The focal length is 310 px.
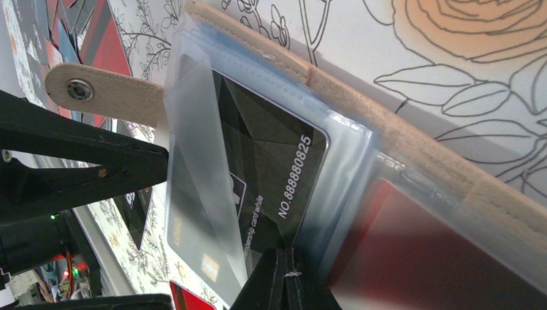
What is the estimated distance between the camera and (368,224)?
70mm

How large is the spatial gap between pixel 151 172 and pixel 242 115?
55 mm

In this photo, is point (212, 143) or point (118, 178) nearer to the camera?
point (212, 143)

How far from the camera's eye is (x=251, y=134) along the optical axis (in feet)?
0.277

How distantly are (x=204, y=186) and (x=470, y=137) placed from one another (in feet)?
0.257

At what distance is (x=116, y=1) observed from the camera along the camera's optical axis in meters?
0.161

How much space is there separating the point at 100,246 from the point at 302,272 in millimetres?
322

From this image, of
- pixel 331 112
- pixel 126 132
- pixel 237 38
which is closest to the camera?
pixel 331 112

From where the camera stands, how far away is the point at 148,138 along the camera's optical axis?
0.168 m

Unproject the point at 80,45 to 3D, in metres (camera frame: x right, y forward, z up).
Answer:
(-0.133, 0.218, 0.075)

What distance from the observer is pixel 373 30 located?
66 millimetres

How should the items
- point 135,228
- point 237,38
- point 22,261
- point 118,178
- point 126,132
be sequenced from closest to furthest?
point 237,38 < point 118,178 < point 126,132 < point 135,228 < point 22,261

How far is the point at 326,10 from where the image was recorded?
0.073 metres

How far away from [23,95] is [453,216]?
67.9cm

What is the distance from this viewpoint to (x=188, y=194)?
11.4cm

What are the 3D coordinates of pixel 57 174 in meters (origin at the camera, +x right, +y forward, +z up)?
(-0.087, 0.128, -0.008)

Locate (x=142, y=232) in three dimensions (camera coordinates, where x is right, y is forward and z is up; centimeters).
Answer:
(-8.7, 21.1, -5.1)

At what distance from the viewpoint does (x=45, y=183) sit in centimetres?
12.7

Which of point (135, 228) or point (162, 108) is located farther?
point (135, 228)

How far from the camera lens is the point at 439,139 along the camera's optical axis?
6.1 centimetres

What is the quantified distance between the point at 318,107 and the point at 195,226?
7.1 cm

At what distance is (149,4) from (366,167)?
122 millimetres

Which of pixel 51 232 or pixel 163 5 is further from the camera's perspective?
pixel 51 232
